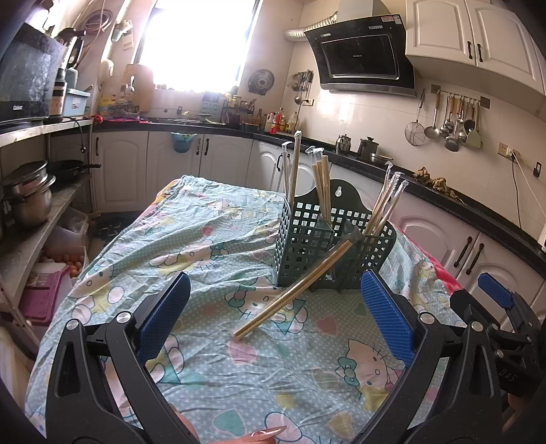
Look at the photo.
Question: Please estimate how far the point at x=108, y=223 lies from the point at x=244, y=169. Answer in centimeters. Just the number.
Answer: 116.0

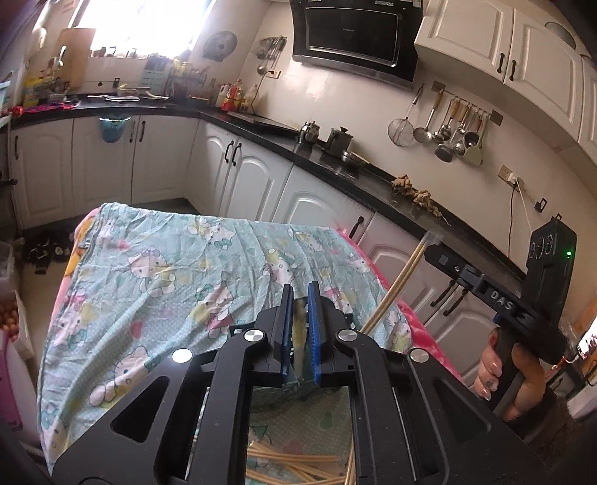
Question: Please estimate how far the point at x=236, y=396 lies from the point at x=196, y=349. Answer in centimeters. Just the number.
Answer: 29.5

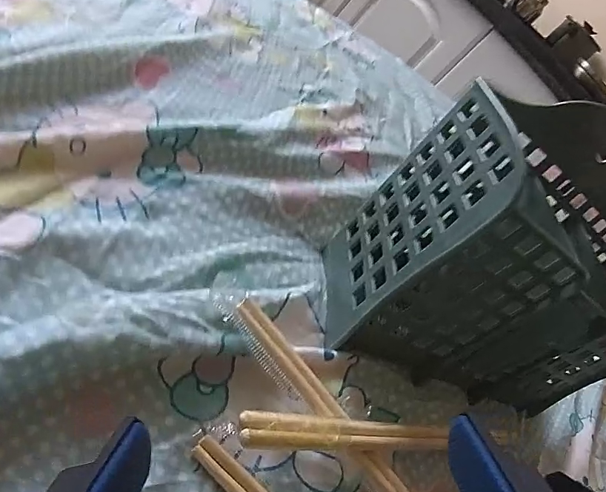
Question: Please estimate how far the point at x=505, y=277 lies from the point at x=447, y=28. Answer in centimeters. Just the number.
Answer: 90.7

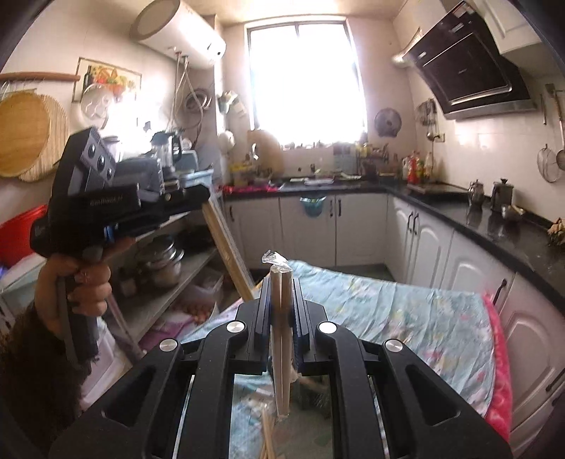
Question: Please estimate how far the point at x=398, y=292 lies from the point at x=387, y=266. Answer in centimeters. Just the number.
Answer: 112.1

